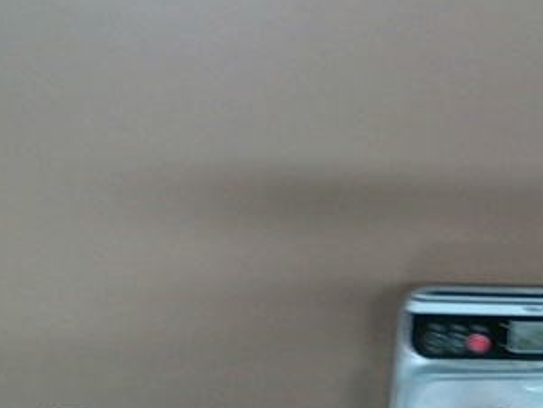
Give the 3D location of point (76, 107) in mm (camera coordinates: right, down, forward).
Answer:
(-117, -59, 437)

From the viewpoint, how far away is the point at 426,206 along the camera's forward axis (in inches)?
17.80

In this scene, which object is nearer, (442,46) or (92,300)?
(442,46)

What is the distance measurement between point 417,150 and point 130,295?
8.16 inches

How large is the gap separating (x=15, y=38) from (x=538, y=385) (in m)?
0.40

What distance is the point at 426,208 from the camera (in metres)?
0.45

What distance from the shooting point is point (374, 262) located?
0.46 meters

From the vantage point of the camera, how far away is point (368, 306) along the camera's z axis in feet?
1.54

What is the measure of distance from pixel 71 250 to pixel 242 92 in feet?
0.48

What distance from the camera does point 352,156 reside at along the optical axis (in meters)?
0.44

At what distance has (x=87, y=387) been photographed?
483 millimetres

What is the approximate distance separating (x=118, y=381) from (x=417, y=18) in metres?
0.31

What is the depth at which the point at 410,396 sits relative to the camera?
456mm

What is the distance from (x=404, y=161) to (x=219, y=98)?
0.12 m

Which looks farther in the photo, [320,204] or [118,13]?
[320,204]

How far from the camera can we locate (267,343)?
1.561ft

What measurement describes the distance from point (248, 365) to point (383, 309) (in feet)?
0.32

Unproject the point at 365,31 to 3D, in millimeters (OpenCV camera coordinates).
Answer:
(58, -107, 425)

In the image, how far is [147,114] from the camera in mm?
438

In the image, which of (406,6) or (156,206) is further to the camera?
(156,206)

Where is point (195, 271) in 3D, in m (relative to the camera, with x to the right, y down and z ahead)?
(-0.048, 0.043, 0.463)
